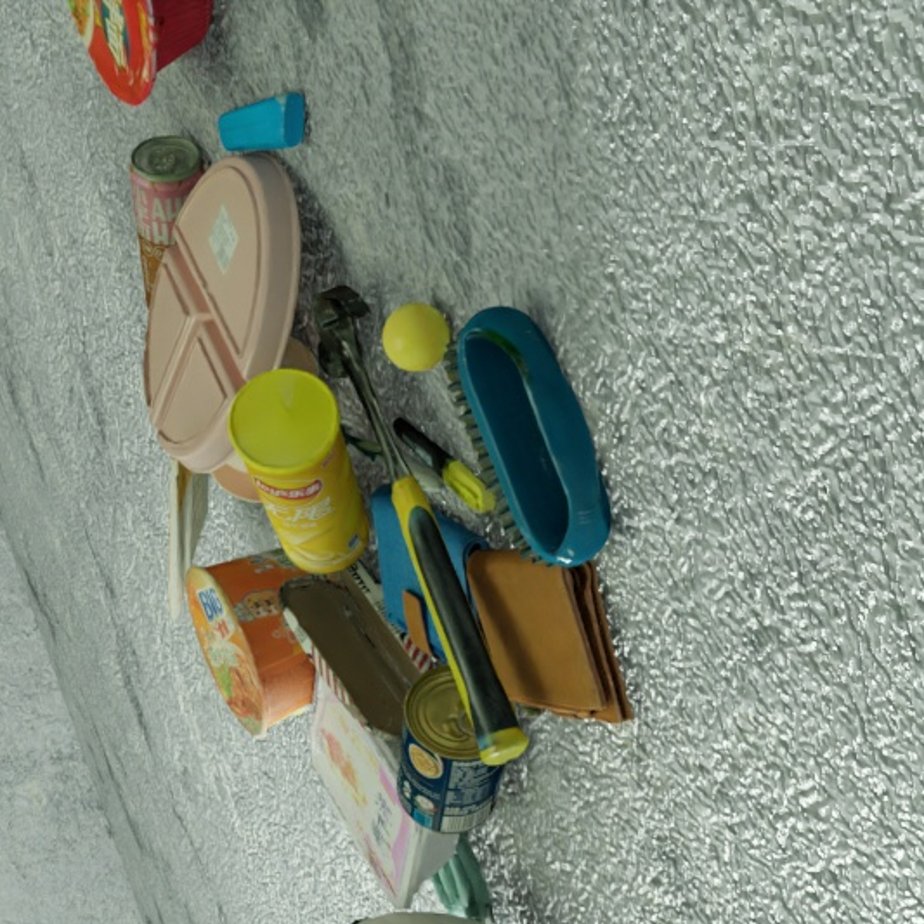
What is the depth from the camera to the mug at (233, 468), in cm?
120.9
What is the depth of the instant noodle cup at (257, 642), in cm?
131.4
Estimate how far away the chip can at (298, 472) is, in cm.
109.5
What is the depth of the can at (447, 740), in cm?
110.9
